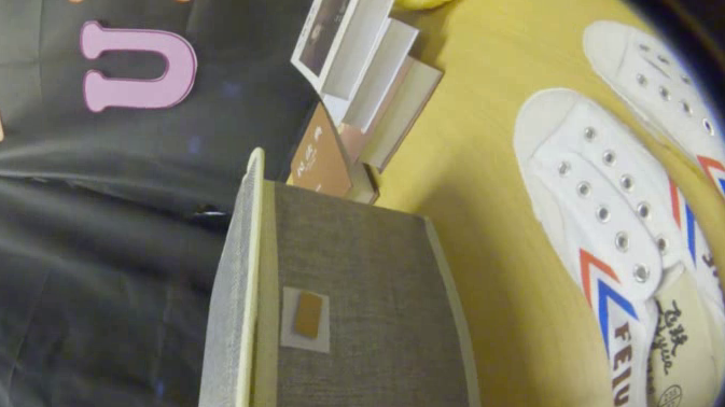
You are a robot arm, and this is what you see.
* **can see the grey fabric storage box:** True.
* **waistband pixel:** Can't see any waistband.
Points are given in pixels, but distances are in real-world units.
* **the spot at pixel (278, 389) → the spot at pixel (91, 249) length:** 93.0 cm.
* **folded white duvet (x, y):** No folded white duvet in this image.
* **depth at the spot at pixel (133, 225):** 85.3 cm.
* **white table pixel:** Not visible.
